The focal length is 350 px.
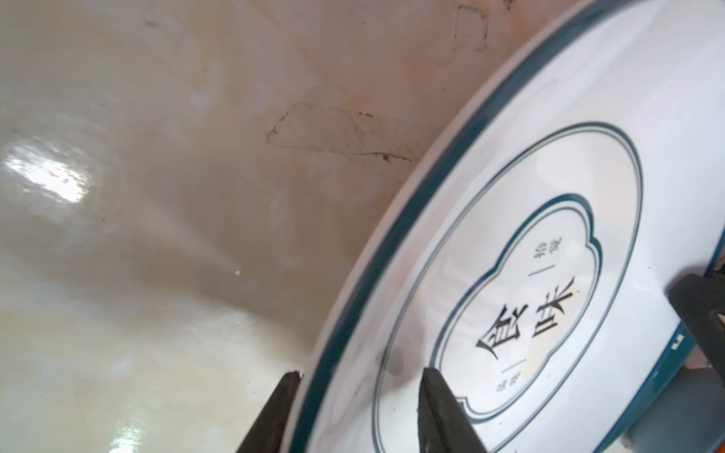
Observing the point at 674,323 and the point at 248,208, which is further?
the point at 674,323

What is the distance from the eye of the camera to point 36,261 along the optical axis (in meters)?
0.083

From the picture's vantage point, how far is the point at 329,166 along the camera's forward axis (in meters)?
0.102

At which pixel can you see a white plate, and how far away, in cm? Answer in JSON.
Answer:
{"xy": [555, 179], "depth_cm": 9.9}

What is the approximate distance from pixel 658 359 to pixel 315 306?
17.9 centimetres

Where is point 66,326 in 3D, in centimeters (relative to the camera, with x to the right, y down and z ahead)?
(-7.8, 2.4, 9.2)

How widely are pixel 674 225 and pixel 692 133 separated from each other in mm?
46

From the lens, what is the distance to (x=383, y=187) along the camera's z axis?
0.367ft

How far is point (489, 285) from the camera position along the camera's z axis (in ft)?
0.362

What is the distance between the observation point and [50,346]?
9.3 cm

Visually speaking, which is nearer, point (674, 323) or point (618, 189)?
point (618, 189)

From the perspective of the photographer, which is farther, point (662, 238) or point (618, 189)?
point (662, 238)

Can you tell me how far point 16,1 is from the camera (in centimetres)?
6.3

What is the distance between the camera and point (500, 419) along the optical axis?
152mm

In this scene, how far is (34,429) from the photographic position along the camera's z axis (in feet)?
0.330

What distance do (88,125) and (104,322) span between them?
50 mm

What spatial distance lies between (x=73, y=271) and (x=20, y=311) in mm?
15

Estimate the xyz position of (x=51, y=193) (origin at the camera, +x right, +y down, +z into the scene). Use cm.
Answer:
(-7.2, -0.7, 7.8)
